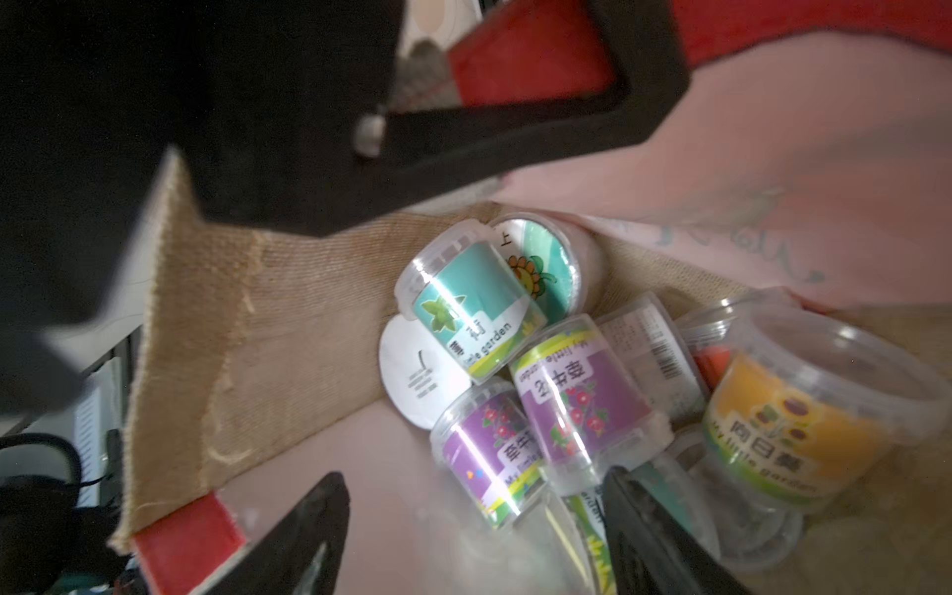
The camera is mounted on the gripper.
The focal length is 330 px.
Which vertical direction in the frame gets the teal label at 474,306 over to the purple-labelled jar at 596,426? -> down
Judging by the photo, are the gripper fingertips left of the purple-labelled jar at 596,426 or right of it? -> left
